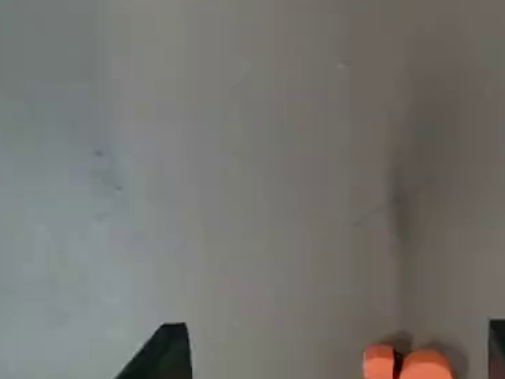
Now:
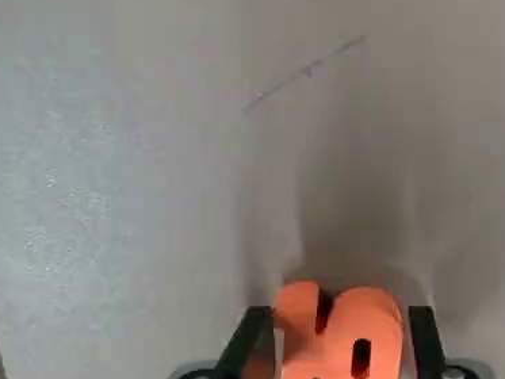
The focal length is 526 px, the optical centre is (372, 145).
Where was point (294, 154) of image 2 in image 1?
[381, 257]
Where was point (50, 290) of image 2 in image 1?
[203, 347]
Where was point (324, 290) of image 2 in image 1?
[397, 352]
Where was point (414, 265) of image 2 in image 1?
[461, 338]
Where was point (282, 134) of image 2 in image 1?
[374, 243]
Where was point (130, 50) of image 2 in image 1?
[276, 185]
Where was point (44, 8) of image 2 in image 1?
[222, 156]
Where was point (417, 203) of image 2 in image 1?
[465, 294]
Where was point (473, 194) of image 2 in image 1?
[503, 288]
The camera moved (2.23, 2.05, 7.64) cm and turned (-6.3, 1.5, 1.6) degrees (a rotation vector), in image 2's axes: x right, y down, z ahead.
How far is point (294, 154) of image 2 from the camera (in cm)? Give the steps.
Same point in image 1: (381, 257)
Lens distortion: small
Corrected for the turn = (381, 257) rotated by (6.3, -1.5, -1.6) degrees = (369, 198)
Shift in x = 369 − 294 = 75 px
Pixels from centre = 369 − 372 = -3 px
Depth = (focal length × move right − pixels from centre × move ahead) / shift = (526 × 2.23 − (-3) × 7.64) / 75 = (1172.98 − (-22.92)) / 75 = 1195.9 / 75 = 15.9 cm
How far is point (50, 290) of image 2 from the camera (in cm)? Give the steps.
Same point in image 1: (203, 347)
Lens distortion: small
Corrected for the turn = (203, 347) rotated by (6.3, -1.5, -1.6) degrees = (199, 289)
Shift in x = 199 − 50 = 149 px
Pixels from centre = 199 − 372 = -173 px
Depth = (focal length × move right − pixels from centre × move ahead) / shift = (526 × 2.23 − (-173) × 7.64) / 149 = (1172.98 − (-1321.72)) / 149 = 2494.7 / 149 = 16.7 cm
